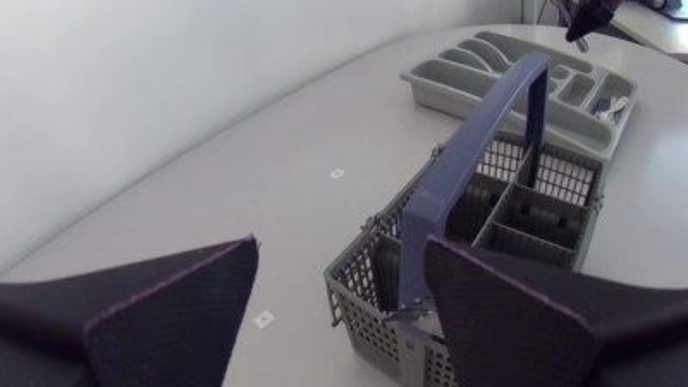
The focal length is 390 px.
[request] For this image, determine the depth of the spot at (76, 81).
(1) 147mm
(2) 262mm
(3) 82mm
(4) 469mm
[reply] 4
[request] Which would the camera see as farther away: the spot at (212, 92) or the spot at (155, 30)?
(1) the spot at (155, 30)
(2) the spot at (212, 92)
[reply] 2
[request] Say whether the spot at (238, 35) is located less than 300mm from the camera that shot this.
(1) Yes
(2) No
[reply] 2
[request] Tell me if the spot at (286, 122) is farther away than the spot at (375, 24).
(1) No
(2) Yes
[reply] 1
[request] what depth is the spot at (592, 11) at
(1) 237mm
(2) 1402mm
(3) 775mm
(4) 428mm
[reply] 4
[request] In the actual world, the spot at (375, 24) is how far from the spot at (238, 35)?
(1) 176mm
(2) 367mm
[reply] 2
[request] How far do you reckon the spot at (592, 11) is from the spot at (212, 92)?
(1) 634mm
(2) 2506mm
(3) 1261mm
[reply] 1
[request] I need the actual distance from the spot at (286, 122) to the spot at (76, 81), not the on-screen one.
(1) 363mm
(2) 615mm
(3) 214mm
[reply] 1
